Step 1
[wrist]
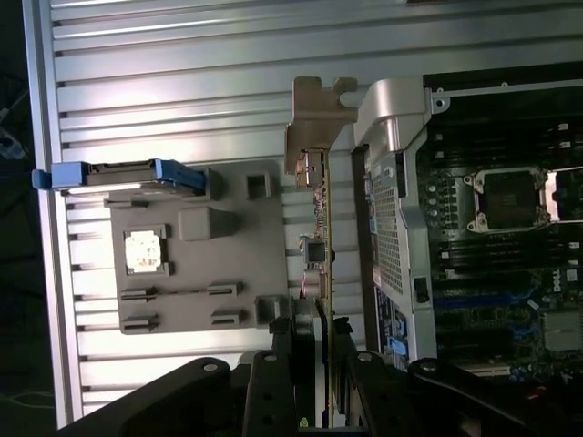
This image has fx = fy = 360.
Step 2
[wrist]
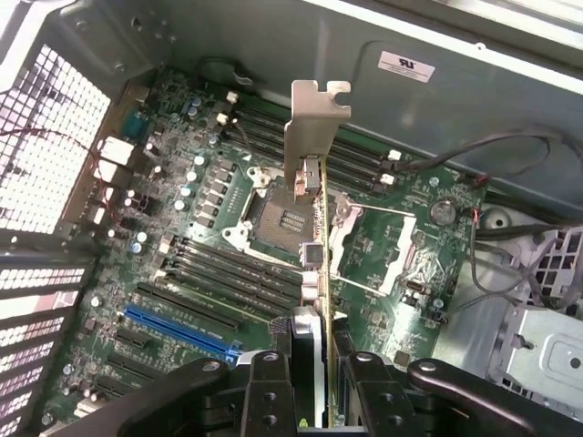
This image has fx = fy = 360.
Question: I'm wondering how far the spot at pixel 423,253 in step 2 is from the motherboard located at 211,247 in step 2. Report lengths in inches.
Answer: 6.9

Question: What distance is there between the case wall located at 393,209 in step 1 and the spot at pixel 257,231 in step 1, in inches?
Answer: 7.5

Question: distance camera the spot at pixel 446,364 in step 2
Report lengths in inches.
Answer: 4.0

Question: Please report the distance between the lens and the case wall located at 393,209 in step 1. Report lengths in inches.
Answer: 12.3

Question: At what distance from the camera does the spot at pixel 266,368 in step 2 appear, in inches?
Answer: 3.9

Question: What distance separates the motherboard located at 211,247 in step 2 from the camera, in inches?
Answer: 11.8

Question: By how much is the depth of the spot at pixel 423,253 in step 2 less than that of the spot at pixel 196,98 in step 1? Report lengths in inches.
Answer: 6.3

